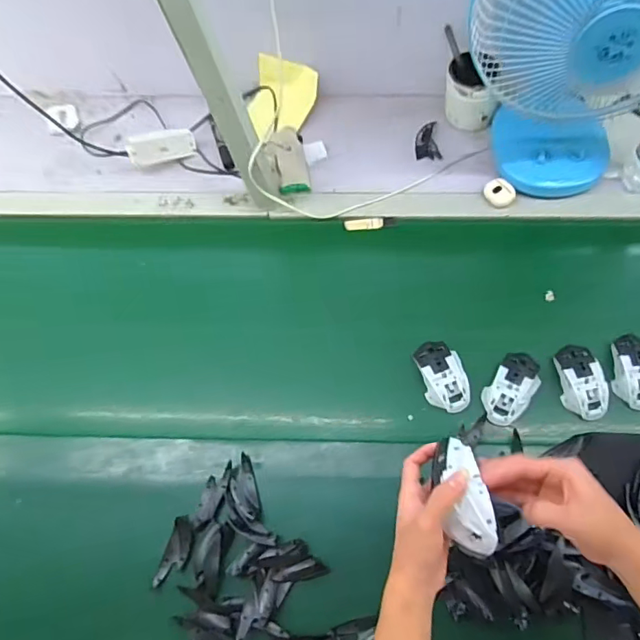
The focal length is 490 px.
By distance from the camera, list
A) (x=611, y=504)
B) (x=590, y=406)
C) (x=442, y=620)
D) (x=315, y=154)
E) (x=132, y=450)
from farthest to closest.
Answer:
(x=315, y=154)
(x=132, y=450)
(x=590, y=406)
(x=442, y=620)
(x=611, y=504)

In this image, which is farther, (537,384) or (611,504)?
(537,384)

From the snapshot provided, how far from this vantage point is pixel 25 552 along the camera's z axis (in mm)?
778

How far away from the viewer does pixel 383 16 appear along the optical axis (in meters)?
0.90

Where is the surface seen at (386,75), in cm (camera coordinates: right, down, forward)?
(13.9, -45.7, 100.5)

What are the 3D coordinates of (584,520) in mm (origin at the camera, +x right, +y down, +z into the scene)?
(220, 167, 359)

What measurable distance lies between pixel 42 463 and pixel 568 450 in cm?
79.2

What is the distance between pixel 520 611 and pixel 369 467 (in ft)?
0.92

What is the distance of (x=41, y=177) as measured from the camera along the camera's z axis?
3.697 feet

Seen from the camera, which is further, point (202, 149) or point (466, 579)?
point (202, 149)

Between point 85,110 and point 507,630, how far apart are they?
1.23 meters

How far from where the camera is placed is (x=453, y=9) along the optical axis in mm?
849

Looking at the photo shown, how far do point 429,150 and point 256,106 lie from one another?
0.34 m

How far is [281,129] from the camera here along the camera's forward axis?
102.9 centimetres

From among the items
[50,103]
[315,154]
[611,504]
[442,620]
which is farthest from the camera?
[50,103]

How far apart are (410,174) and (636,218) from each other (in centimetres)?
40.8

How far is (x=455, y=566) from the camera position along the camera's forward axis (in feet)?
1.97

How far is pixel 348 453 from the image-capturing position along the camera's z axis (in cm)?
71.6

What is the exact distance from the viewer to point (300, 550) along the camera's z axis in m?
0.67

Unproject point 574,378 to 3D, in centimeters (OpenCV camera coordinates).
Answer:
(37.2, 8.6, 66.0)

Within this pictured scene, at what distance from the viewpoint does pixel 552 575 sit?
558 millimetres

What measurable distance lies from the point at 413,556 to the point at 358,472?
11.83 inches

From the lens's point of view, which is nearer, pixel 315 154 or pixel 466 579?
pixel 466 579
